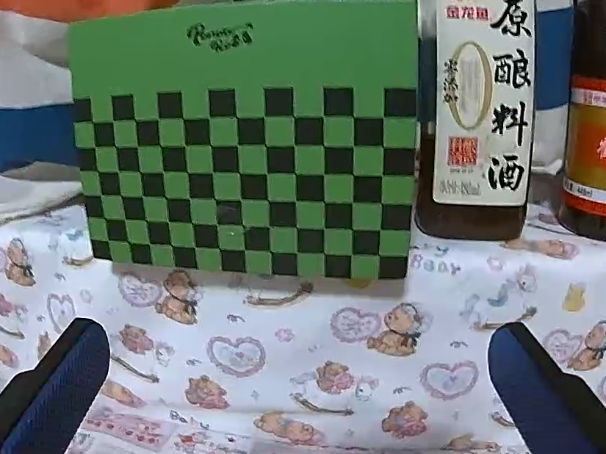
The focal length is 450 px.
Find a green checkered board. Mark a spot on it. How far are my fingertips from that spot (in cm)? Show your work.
Where the fingertips would meet: at (294, 309), depth ≈ 13.1 cm
Green checkered board: at (246, 134), depth ≈ 20.6 cm
Ahead = object depth - fingertip depth = 20.6 - 13.1 = 7.5 cm
Right of the fingertips ≈ -2.2 cm
Down from the fingertips ≈ -6.1 cm
Distance = sqrt(ahead^2 + right^2 + down^2) = sqrt(7.5^2 + (-2.2)^2 + (-6.1)^2) = 9.9 cm
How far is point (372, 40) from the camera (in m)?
0.185
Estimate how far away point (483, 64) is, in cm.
22.9
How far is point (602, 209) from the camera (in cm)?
24.0
